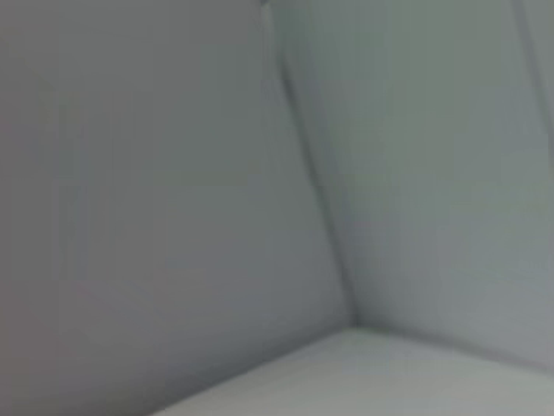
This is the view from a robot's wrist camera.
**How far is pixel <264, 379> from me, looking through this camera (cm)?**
about 90.4 cm

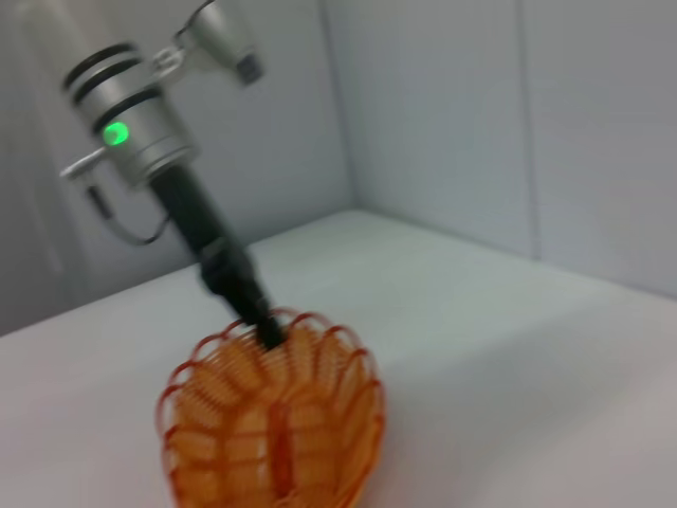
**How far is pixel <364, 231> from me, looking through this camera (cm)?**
about 84.8 cm

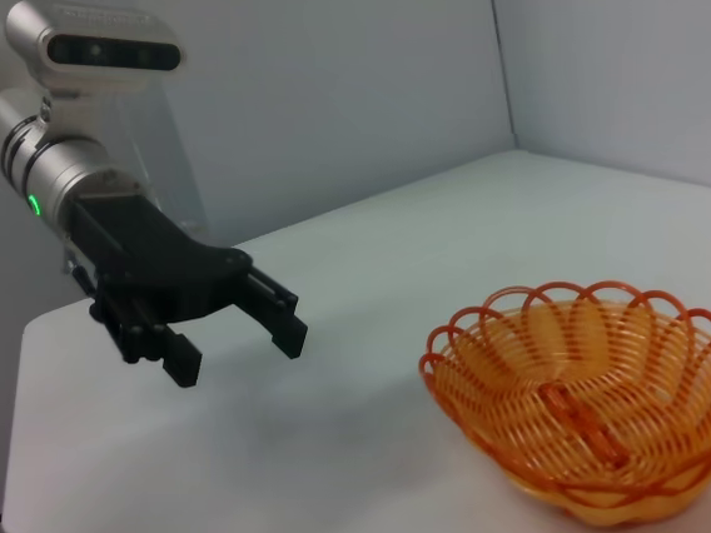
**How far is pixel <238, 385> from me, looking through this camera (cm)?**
about 52.9 cm

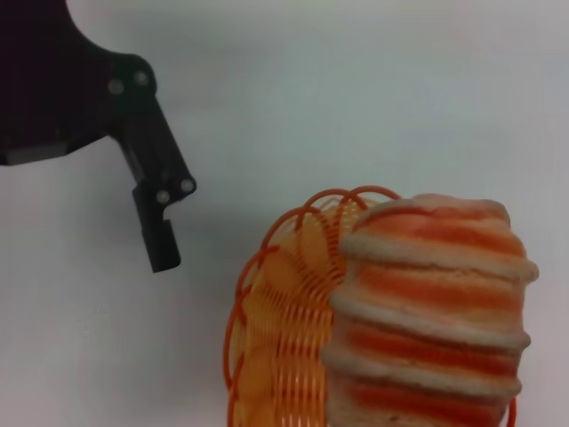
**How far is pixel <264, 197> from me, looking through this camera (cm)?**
about 32.5 cm

